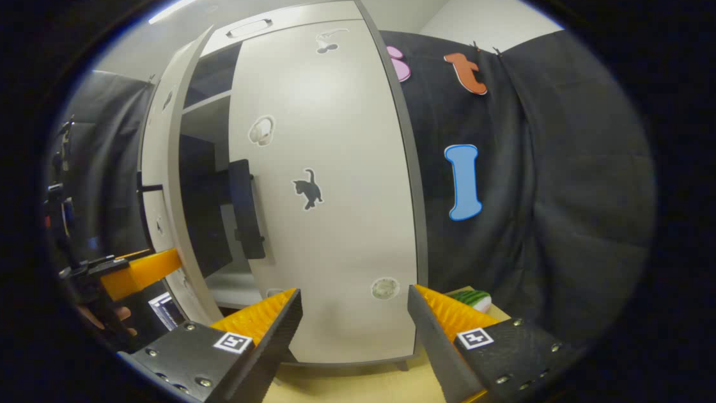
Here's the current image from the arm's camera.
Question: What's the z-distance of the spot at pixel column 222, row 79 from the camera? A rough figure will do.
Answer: around 396 millimeters

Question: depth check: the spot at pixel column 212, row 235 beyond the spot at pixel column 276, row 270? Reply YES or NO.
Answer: YES

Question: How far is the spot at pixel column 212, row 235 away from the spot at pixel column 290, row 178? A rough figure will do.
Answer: around 375 millimeters

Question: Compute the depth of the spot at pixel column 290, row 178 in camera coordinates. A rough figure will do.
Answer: around 260 millimeters

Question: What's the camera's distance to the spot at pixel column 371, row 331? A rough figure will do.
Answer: around 280 millimeters

